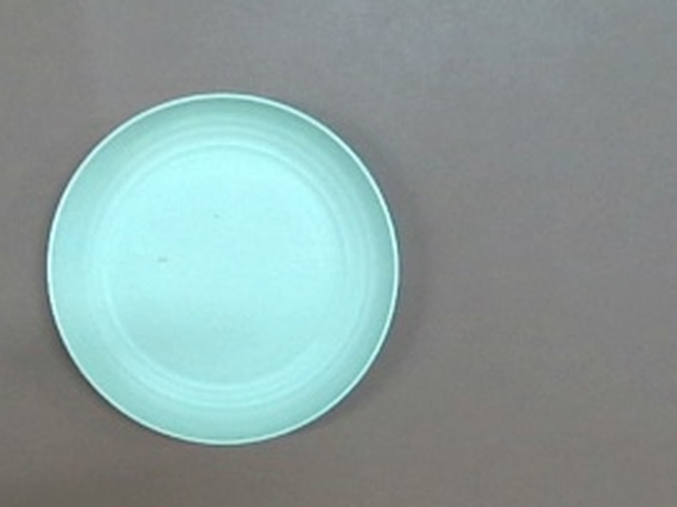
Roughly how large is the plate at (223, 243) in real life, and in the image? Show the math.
Physical size ≈ 22.5 cm
Opposite edges: (222, 96), (222, 443)
Size in the image = 443 - 96 = 347 px
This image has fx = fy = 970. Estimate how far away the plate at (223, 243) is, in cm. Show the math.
Distance = focal length * physical size / size in the image = 970 * 22.5 / 347 = 62.9 cm
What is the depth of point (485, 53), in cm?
61.0
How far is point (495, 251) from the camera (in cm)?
64.2
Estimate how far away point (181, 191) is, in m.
0.626
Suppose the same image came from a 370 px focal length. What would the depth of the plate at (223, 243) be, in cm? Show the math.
Distance = focal length * physical size / size in the image = 370 * 22.5 / 347 = 24.0 cm
